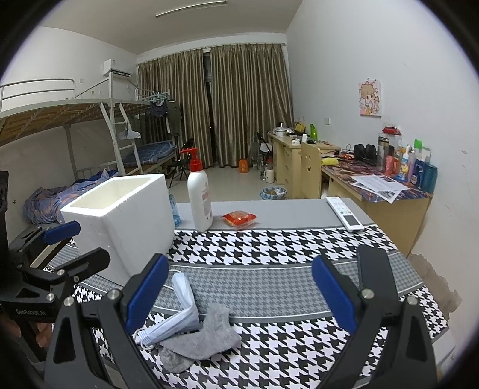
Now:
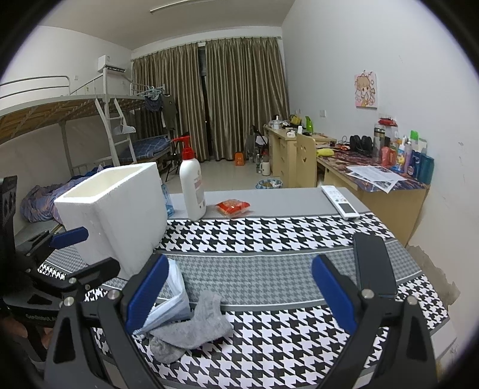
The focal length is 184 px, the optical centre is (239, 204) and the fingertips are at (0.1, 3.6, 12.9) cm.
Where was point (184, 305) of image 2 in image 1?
[194, 317]
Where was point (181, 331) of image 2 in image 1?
[191, 342]
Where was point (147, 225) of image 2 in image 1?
[155, 235]
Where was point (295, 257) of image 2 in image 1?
[301, 270]
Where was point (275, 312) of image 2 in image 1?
[281, 324]
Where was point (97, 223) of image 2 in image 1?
[106, 236]
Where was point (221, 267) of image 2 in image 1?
[229, 280]
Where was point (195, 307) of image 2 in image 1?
[204, 319]
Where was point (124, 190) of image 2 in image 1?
[133, 203]
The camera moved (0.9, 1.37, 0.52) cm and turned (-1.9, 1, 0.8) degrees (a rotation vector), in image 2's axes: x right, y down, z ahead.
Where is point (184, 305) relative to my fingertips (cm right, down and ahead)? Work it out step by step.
Match in image 1: (194, 317)
Lens distortion: too large to triangulate
Estimated depth ~ 19.7 cm
Right of the camera ~ -6.9 cm
Down from the camera ~ 12.6 cm
Offset = (right, down, depth) - fingertips = (-6.9, 12.6, 19.7) - (0.1, 3.6, 12.9) = (-7.0, 9.0, 6.8) cm
Is that point where the fingertips would close? no
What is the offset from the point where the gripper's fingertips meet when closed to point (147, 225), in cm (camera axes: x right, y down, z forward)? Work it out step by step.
Match in image 1: (155, 235)
Lens distortion: small
Without the rotation = (155, 235) rotated by (1.9, -1, -0.8) degrees = (152, 230)
Shift in x = 152 - 147 = 5 px, too small to triangulate
Estimated depth ~ 31.5 cm
Right of the camera ~ -17.4 cm
Down from the camera ~ 4.0 cm
Offset = (right, down, depth) - fingertips = (-17.4, 4.0, 31.5) - (0.1, 3.6, 12.9) = (-17.5, 0.4, 18.6) cm
Is that point where the fingertips would close? no
